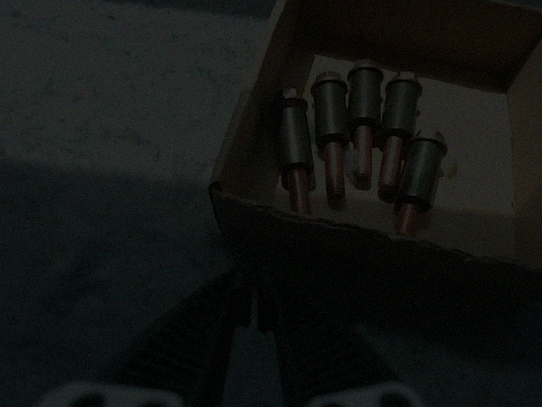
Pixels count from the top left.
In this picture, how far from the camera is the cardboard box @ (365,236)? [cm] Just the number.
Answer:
14.3
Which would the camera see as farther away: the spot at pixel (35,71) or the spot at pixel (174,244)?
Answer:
spot at pixel (35,71)
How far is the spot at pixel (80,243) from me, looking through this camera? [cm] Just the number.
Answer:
17.9
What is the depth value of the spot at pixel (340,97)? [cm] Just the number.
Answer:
20.7
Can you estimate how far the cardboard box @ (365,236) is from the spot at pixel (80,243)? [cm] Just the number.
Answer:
13.1
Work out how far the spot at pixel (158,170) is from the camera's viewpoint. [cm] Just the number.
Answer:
19.9
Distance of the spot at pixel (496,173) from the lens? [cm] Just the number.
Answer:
21.4
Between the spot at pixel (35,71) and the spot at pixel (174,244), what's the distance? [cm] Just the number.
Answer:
13.7
